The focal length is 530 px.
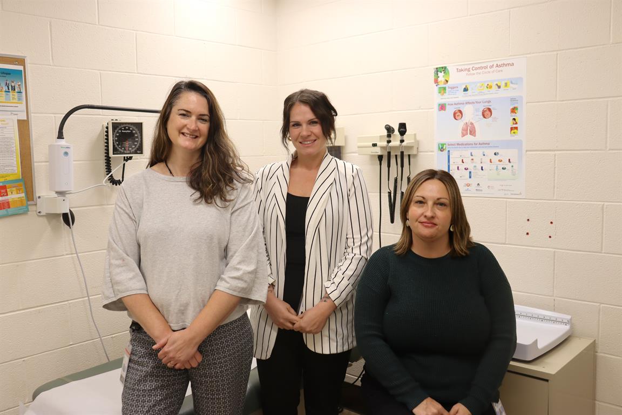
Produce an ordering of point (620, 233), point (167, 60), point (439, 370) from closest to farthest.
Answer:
point (439, 370) → point (620, 233) → point (167, 60)

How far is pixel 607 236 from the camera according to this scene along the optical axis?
2.29m

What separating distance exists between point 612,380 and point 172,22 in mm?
2797

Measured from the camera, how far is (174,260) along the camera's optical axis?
156cm

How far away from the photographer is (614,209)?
7.45 ft

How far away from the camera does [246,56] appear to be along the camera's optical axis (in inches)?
130

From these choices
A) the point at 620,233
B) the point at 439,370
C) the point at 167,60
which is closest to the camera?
the point at 439,370

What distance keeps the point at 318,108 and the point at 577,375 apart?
4.93 feet

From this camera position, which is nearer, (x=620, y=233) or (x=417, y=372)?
(x=417, y=372)

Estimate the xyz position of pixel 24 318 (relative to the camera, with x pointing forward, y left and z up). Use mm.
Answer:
(2369, 1282, -493)

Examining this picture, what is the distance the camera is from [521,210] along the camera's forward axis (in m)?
2.52

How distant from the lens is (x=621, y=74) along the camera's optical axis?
222 centimetres

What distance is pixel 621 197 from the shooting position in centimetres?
225

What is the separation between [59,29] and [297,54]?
1437 millimetres

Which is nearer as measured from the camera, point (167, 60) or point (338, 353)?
point (338, 353)

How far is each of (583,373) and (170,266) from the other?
5.83 ft

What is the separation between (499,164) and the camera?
257cm

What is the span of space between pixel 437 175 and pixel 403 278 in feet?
1.22

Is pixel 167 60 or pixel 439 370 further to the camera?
pixel 167 60

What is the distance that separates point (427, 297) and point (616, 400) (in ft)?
4.07

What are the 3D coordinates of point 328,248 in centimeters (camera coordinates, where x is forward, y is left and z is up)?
(187, -6, -15)

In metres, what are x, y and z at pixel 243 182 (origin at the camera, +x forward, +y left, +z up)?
(1.74, 0.22, 0.08)

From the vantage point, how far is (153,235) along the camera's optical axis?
1560 millimetres
